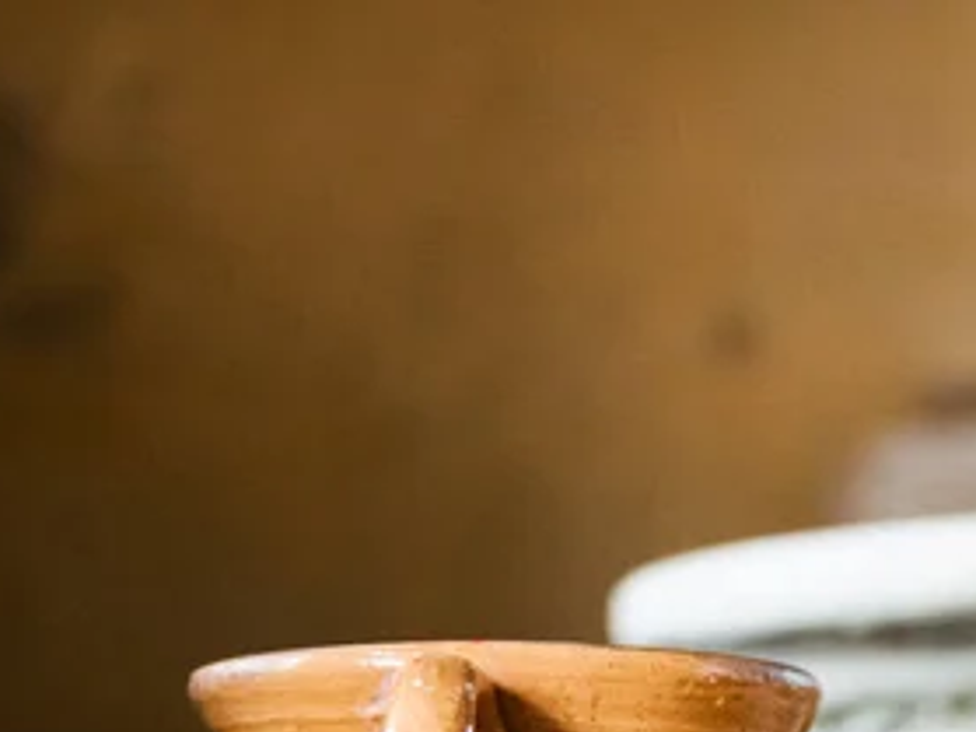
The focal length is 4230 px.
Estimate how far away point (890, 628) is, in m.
0.95
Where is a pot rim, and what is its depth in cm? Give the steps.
Location: (491, 653)
Opposite edges: (190, 681), (799, 667)
Apparent size = √((799 − 190)² + (681 − 667)²) = 609 px
True size ≈ 9.7 cm
Distance = focal length × true size ÷ apparent size = 4230 × 9.7 ÷ 609 = 67.4 cm
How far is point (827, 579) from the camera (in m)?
0.95
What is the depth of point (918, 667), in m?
0.97
